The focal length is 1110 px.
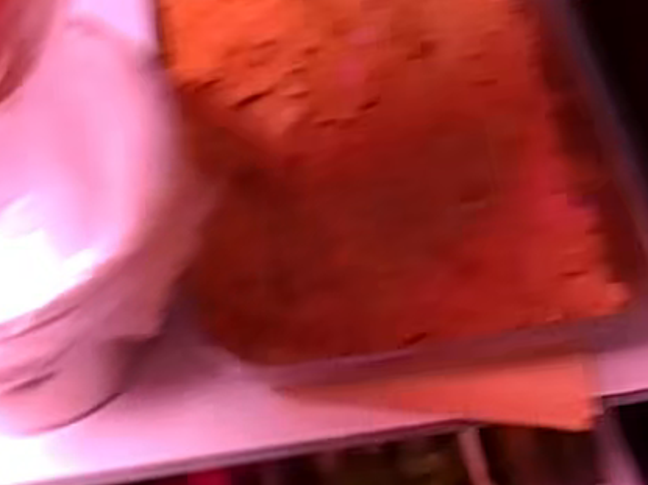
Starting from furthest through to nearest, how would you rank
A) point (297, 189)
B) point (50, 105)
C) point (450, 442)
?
point (450, 442) > point (297, 189) > point (50, 105)

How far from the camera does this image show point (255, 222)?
508mm

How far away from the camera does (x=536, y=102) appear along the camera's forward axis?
1.784ft

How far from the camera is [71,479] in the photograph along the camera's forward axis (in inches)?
19.11

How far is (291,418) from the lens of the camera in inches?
19.11

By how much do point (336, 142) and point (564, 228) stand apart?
0.11 meters

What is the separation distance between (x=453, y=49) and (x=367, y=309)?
0.528ft

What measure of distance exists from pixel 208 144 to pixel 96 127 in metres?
0.08

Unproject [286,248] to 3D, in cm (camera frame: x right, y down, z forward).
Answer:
(-1.7, 0.3, 50.0)

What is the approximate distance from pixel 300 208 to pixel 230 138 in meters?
0.05

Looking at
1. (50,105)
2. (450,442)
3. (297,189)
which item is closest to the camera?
(50,105)

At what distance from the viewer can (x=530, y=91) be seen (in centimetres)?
54.6

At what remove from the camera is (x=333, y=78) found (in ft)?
1.74

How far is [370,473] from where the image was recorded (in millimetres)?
703

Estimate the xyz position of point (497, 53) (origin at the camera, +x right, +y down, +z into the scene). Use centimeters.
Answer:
(8.5, -9.3, 56.5)

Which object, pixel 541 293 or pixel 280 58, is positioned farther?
pixel 280 58

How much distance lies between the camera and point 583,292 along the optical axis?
1.596 feet

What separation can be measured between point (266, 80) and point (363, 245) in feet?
0.34

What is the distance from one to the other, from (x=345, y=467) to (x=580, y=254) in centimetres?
26.6

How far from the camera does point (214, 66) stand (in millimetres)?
534

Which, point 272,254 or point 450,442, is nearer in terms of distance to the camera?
point 272,254

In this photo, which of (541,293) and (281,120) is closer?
(541,293)

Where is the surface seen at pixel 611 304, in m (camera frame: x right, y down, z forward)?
(0.120, 0.027, 0.482)
